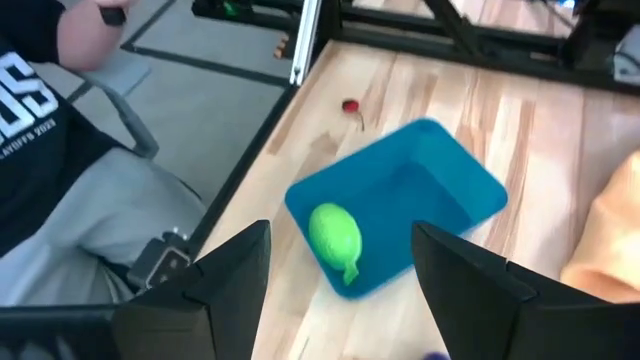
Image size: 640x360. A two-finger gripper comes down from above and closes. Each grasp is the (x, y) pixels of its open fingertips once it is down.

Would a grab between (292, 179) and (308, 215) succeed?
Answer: No

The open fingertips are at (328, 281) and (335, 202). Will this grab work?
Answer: No

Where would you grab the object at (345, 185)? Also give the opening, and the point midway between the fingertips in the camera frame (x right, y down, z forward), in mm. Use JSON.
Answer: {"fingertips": [[366, 141], [388, 178]], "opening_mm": 56, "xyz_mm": [65, -22, 364]}

